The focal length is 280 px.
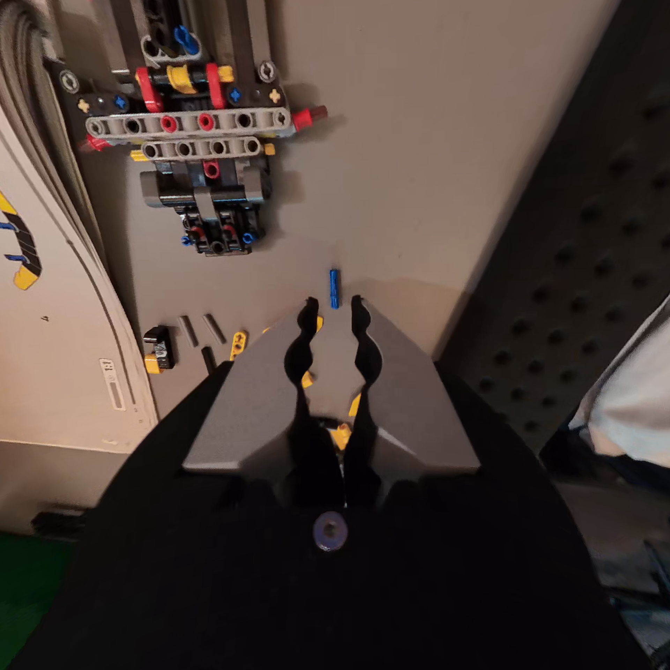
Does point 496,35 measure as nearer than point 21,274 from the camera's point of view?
Yes

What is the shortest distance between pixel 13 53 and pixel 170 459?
17.3 centimetres

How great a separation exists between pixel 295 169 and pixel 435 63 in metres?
0.081

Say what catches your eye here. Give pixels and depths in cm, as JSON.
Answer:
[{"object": "worktop", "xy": [380, 145], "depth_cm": 14.6}]

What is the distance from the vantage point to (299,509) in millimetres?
53

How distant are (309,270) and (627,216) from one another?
0.166 meters

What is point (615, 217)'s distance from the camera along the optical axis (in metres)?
0.140

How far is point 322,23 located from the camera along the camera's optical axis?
12.7 cm

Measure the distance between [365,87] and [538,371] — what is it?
7.41 inches

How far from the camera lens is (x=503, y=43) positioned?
0.423 feet

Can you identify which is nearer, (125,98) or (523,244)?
(125,98)

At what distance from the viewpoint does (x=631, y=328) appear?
0.545 feet

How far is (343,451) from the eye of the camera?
23.3 centimetres

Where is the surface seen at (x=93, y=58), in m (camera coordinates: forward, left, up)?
(0.131, 0.113, 0.129)

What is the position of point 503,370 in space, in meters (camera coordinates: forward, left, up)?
(0.178, -0.107, -0.022)

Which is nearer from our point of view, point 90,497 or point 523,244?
point 523,244

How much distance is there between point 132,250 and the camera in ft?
0.553

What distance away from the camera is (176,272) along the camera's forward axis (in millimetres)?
174
